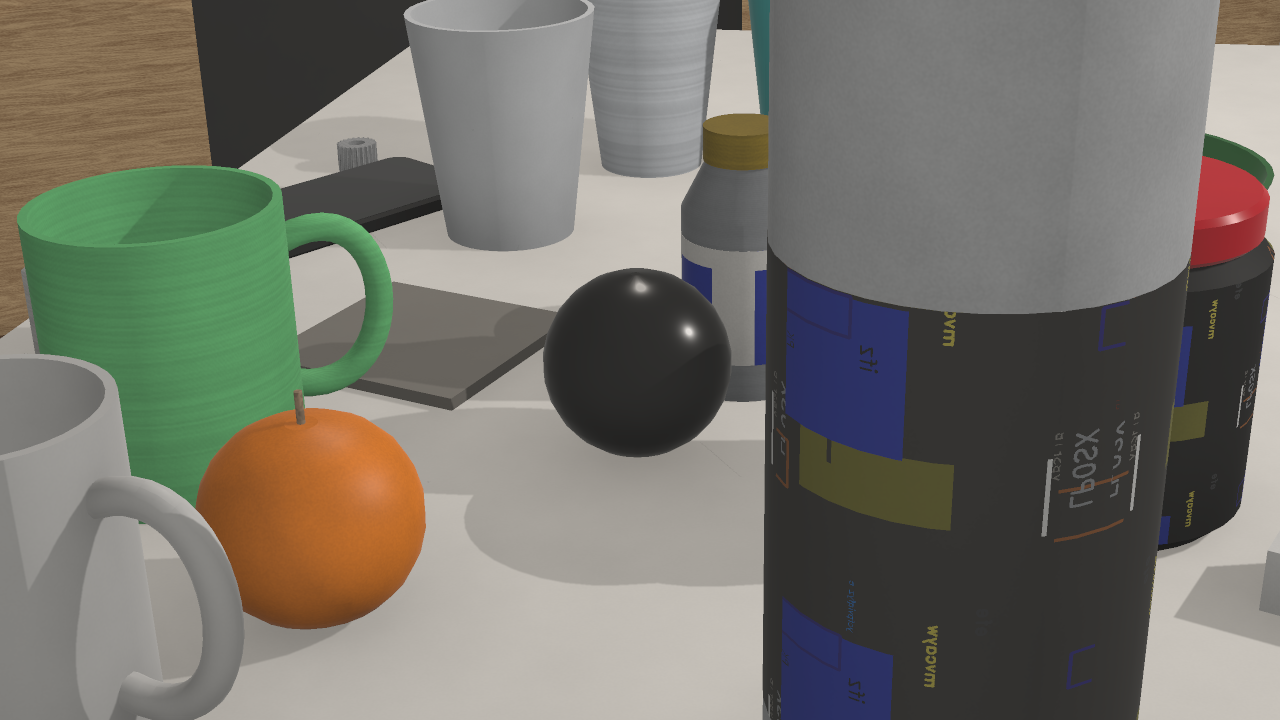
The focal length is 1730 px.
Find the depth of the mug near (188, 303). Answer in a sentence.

It's about 55.3 cm away.

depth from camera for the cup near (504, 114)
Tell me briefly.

78.2 cm.

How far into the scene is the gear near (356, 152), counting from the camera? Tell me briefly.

Around 92.8 cm.

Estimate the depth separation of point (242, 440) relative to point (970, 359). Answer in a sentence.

My estimate is 17.1 cm.

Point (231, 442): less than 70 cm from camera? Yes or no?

Yes

